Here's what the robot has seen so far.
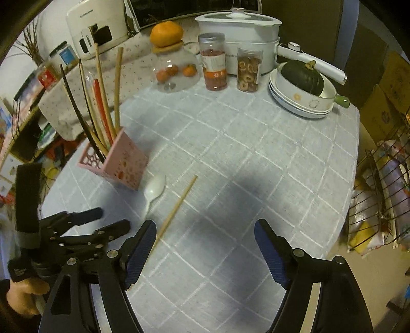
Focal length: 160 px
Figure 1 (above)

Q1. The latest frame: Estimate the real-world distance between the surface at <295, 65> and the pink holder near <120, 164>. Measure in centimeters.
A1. About 38.3 centimetres.

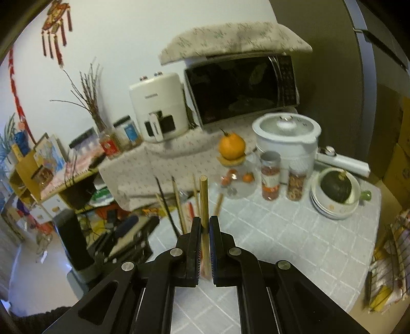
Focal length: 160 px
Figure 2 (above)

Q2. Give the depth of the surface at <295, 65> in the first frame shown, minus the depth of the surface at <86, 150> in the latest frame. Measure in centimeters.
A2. -64.8 centimetres.

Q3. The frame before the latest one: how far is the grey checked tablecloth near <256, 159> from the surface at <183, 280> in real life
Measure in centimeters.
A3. About 23.5 centimetres.

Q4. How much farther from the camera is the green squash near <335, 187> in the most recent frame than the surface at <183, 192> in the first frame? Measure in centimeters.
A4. 4.8 centimetres.

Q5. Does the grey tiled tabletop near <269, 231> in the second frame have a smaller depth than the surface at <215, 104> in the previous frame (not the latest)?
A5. No.

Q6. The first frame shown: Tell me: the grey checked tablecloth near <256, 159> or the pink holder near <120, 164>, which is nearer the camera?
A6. The pink holder.

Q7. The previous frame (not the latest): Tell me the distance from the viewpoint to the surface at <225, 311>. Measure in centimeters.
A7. About 17.6 centimetres.

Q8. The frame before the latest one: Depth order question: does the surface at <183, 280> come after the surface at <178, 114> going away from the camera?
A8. No.

